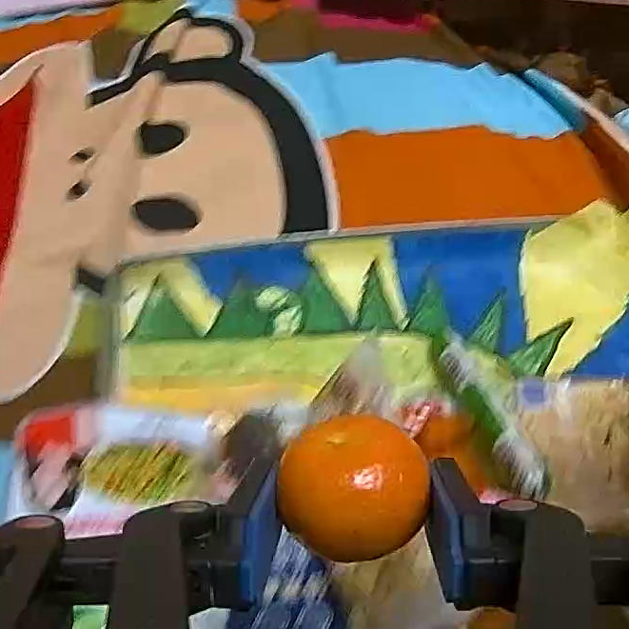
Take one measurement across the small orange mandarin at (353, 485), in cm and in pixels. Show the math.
Real size: about 3.0 cm
Edge pixels: (353, 414), (353, 563)
Size in the image = 563 - 414 = 149 px
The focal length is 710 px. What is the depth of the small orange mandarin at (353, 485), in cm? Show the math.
Depth = focal length * real size / size in the image = 710 * 3.0 / 149 = 14.3 cm
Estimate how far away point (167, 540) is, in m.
0.090
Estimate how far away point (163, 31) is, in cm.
52.5
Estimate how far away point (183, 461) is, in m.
0.293
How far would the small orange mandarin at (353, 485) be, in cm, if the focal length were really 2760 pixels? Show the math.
Depth = focal length * real size / size in the image = 2760 * 3.0 / 149 = 55.6 cm
